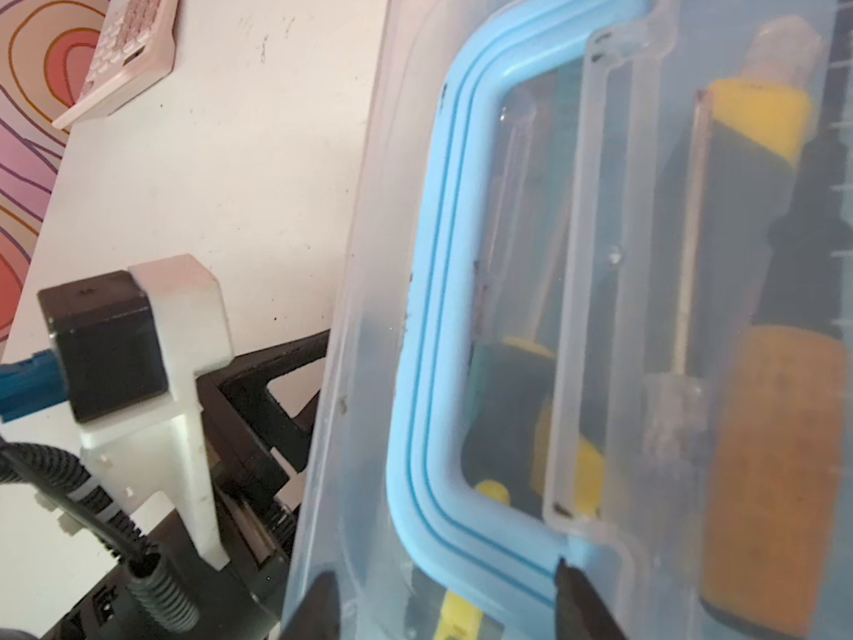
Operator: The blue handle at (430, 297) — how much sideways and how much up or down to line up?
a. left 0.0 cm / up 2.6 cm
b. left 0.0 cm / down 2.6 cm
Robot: a.
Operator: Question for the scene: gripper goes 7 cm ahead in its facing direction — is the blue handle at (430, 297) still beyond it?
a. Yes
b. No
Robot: b.
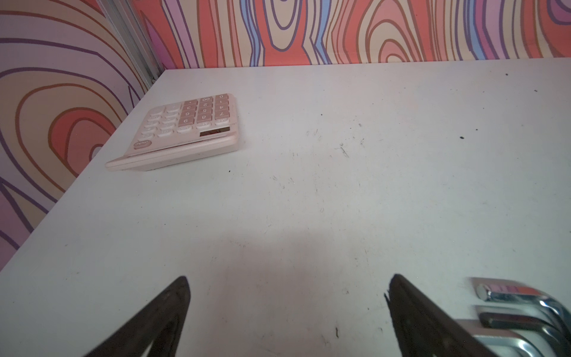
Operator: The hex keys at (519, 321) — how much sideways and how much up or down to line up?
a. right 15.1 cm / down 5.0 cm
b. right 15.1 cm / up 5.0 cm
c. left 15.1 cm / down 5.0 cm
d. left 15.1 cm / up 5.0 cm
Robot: a.
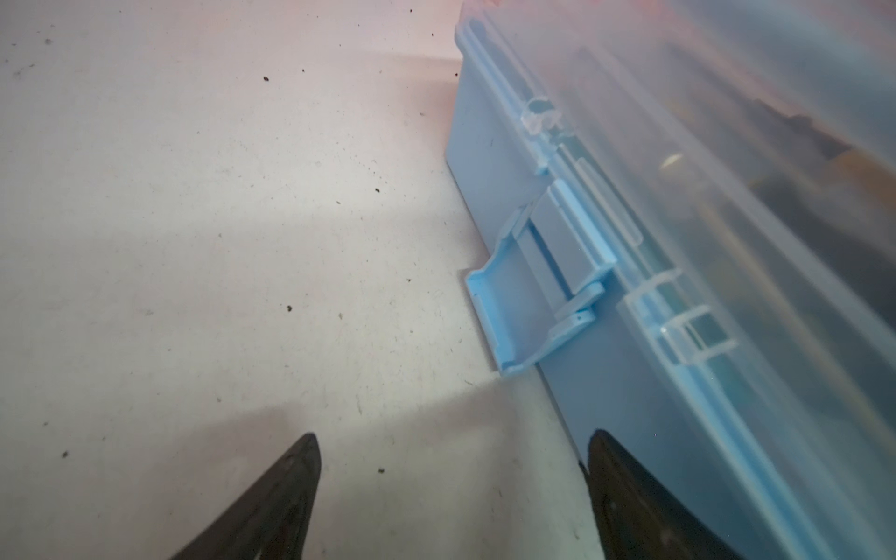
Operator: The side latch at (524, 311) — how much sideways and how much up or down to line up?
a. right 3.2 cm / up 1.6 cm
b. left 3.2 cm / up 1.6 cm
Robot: a.
